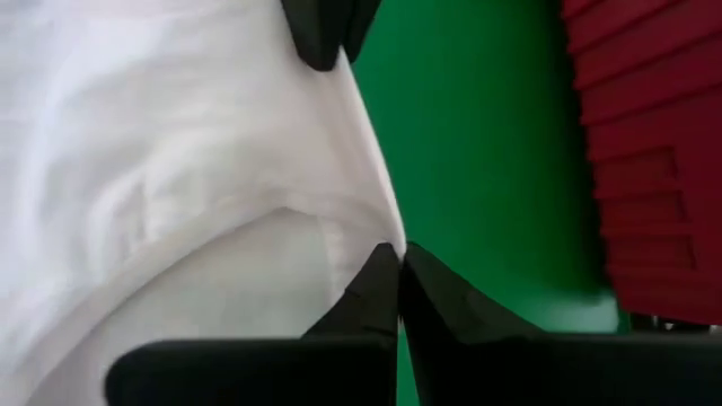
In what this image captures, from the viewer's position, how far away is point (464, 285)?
0.247 ft

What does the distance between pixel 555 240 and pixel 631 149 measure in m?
0.090

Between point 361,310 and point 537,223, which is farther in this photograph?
point 537,223

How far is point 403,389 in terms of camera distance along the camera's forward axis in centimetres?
23.8

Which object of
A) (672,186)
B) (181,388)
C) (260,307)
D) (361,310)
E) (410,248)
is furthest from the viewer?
(672,186)

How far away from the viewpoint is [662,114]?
257 millimetres

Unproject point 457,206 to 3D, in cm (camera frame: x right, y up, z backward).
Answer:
(7.4, -0.2, -27.1)

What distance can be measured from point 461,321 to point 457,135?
0.235m

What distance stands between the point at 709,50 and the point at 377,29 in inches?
8.40

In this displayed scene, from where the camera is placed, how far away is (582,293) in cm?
31.8

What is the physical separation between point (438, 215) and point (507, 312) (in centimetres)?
20.1

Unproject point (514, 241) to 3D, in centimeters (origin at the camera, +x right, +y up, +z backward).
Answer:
(12.5, -3.0, -29.1)

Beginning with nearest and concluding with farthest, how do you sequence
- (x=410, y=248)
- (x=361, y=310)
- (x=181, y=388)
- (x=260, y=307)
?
(x=181, y=388)
(x=361, y=310)
(x=410, y=248)
(x=260, y=307)

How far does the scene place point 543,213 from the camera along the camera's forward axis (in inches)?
12.06

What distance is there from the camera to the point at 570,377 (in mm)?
35

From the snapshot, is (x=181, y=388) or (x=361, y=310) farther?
(x=361, y=310)

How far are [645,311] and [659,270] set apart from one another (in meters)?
0.040

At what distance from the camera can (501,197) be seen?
0.290m

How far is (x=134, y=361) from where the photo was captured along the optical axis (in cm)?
3.5

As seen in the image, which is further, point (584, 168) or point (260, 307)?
point (584, 168)

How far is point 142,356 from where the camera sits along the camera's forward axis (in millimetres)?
34

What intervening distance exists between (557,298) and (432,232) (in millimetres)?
136

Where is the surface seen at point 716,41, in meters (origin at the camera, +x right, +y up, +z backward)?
(0.224, 0.102, -0.227)
